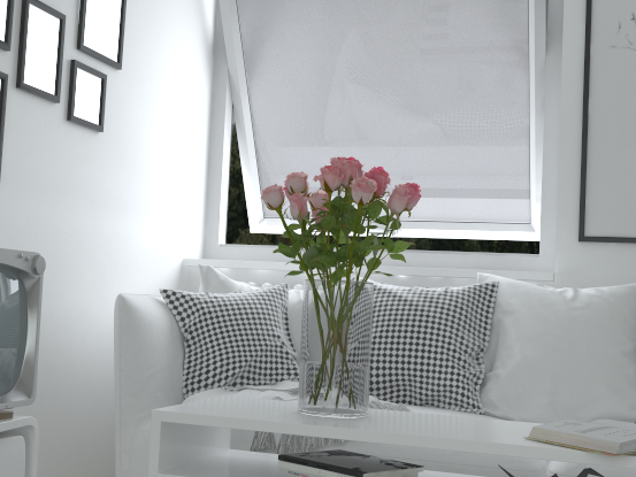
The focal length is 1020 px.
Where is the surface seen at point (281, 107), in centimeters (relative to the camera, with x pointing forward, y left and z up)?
(436, 16, 56)

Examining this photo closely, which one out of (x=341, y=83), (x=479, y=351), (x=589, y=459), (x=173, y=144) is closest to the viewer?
(x=589, y=459)

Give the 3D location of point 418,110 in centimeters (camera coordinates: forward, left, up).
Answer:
(421, -41, 52)

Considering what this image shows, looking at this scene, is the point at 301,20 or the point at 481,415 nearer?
the point at 481,415

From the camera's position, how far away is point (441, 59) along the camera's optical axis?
409 cm

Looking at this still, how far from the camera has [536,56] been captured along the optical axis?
396 cm

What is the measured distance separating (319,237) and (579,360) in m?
1.11

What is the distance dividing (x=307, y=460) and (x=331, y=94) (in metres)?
2.28

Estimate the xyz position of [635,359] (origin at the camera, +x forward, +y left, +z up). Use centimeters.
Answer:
(319, -96, -37)

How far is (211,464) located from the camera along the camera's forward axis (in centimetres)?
238

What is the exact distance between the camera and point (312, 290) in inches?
92.1

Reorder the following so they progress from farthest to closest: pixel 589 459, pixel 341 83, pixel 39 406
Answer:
pixel 341 83 > pixel 39 406 > pixel 589 459

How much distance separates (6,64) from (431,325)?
155 centimetres

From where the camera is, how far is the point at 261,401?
8.40 feet

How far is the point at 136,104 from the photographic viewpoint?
3.63 metres

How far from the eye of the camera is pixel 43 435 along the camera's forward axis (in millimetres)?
3070

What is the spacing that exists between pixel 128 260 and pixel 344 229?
1.52 meters

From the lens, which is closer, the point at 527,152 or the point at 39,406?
the point at 39,406

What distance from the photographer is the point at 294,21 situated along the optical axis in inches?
165

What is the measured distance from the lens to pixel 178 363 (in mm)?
3218

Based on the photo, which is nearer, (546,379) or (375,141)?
(546,379)

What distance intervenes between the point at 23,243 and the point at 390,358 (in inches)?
48.2

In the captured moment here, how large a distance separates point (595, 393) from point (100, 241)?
1.64 m
